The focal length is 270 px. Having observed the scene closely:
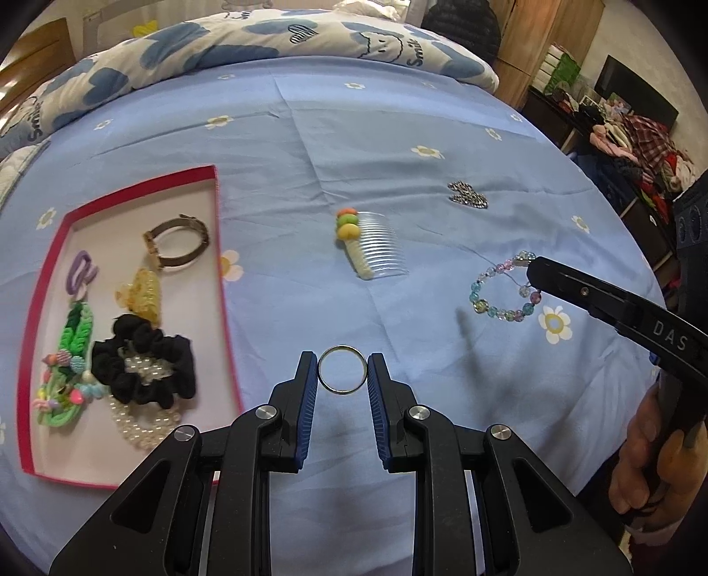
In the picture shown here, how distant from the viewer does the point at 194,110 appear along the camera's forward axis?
14.54 inches

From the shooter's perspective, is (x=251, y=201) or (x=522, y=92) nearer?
(x=251, y=201)

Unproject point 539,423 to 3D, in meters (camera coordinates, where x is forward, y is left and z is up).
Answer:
(0.159, -0.160, -0.106)

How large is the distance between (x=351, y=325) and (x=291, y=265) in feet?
0.232

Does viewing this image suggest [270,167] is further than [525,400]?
Yes

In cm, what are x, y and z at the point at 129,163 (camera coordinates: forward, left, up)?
(27.8, 31.1, 18.9)

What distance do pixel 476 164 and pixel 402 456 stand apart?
1.509 ft

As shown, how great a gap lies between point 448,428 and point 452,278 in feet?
0.623

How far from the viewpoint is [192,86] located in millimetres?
449

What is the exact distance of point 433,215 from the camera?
0.288 m

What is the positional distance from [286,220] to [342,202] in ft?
0.210

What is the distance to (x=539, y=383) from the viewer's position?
181 millimetres

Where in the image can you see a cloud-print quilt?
[275,42]

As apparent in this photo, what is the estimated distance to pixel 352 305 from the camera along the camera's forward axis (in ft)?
0.686

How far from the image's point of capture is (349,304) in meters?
0.209

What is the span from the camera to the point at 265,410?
81mm

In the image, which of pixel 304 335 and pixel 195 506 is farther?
pixel 304 335

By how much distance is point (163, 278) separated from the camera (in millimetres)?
196
